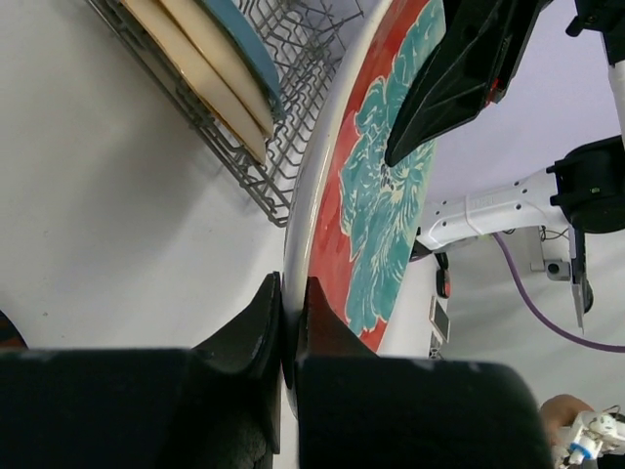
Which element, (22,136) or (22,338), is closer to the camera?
(22,338)

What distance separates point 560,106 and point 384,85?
681mm

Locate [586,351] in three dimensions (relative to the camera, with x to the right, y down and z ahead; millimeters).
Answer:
(878, 365, 1206)

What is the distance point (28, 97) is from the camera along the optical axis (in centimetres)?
30.3

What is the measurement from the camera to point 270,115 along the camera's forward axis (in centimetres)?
35.0

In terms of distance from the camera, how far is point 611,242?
0.993 m

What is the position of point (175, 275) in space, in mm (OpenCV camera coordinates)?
(-140, 39, 394)

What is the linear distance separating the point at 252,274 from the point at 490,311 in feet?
3.515

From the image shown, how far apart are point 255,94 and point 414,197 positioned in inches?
6.17

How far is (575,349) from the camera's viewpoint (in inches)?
47.91

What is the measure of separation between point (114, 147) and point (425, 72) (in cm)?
29.0

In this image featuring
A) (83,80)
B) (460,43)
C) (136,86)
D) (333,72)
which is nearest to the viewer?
(460,43)

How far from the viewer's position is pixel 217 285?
1.441 feet

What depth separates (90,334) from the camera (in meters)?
0.320

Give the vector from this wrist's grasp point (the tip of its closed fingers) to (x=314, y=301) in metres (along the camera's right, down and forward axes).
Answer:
(0.007, 0.001, -0.037)

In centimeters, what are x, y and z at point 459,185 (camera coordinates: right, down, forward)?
(35.1, -12.3, 90.3)

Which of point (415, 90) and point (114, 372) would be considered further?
point (415, 90)

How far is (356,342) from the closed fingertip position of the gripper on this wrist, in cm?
6.9

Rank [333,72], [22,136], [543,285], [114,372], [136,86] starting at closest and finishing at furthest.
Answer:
[114,372] → [22,136] → [136,86] → [333,72] → [543,285]

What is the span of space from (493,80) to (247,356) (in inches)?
9.06

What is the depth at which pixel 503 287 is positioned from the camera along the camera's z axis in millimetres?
1229

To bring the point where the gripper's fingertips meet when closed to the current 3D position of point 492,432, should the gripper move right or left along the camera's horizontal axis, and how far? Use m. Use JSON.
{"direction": "right", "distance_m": 0.020}

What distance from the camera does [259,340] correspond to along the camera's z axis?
0.275 ft

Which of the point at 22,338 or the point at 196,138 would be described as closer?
the point at 22,338

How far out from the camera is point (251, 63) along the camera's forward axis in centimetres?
30.6

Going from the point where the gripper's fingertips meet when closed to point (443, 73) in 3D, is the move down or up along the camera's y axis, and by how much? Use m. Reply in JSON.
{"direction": "up", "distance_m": 0.105}

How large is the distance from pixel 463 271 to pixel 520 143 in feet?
1.923
